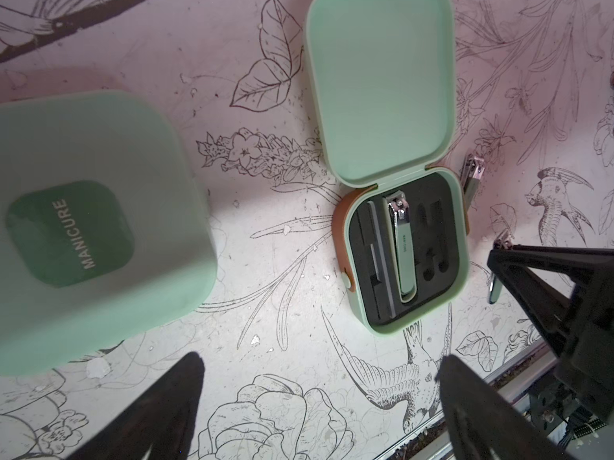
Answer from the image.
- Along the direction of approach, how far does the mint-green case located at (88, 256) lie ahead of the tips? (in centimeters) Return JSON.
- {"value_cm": 3.9}
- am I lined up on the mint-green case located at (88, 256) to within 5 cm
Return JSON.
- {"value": false}
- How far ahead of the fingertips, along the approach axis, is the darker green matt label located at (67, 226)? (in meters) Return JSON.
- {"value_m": 0.041}
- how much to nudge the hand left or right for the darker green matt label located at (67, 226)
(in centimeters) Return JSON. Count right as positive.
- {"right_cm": -11.3}
